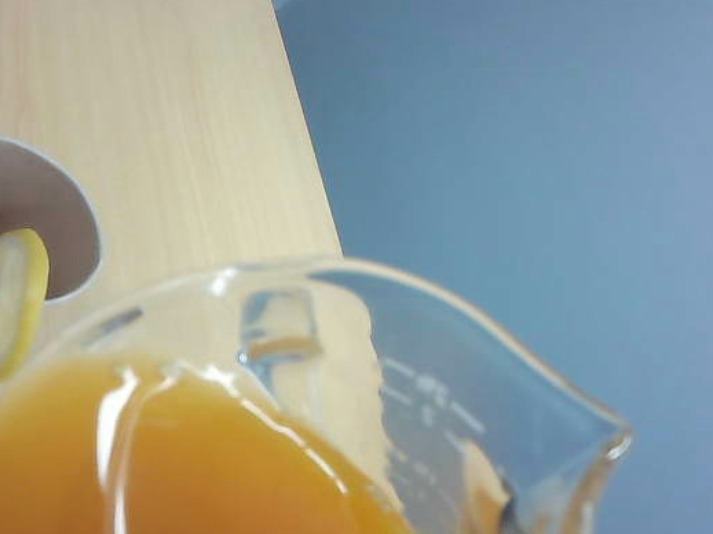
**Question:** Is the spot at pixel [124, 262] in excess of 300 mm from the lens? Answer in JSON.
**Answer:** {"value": true}

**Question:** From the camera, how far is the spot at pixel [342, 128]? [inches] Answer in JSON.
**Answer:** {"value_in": 77.0}

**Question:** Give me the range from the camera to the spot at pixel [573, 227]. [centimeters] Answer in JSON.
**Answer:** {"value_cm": 146.6}

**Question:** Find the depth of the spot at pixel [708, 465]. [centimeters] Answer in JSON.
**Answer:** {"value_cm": 122.4}

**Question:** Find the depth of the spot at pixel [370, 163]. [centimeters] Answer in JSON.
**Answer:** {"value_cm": 185.5}

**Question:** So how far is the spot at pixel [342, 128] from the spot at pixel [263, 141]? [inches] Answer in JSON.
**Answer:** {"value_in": 54.1}

